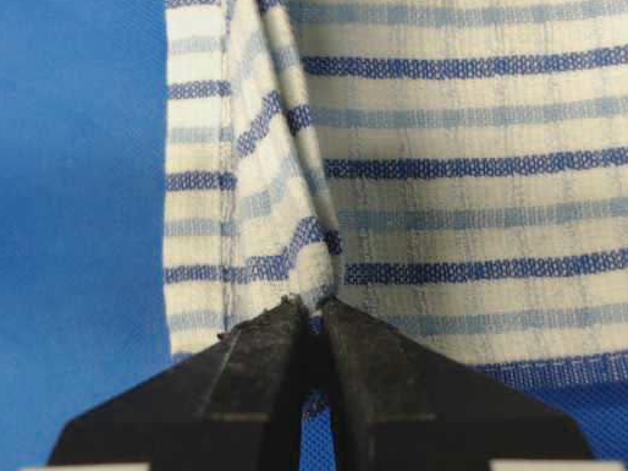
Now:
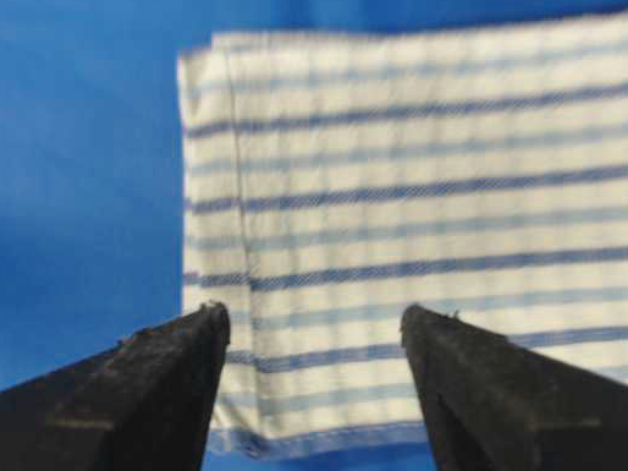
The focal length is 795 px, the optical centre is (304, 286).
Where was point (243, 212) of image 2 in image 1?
[215, 96]
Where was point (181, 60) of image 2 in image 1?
out of view
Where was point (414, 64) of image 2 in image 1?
out of view
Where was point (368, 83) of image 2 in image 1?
out of view
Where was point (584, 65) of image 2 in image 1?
out of view
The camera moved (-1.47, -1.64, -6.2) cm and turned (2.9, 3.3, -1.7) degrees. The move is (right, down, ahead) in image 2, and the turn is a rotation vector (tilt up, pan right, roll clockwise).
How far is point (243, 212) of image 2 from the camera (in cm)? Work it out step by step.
Match in image 1: (215, 96)
Lens distortion: small
Without the rotation = (215, 96) rotated by (-2.9, -3.3, 1.7) degrees = (175, 134)
Parallax in y = 134 − 212 = -78 px
Pixels from centre = 134 − 286 = -152 px
Depth = (focal length × move down − pixels from centre × move ahead) ÷ parallax = (795 × (-1.64) − (-152) × (-6.2)) ÷ (-78) = (-1303.8 − 942.4) ÷ (-78) = -2246.2 ÷ (-78) = 28.8 cm
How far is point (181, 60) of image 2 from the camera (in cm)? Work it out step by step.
Match in image 1: out of view, so can't triangulate
Estimated depth ≈ 30.1 cm
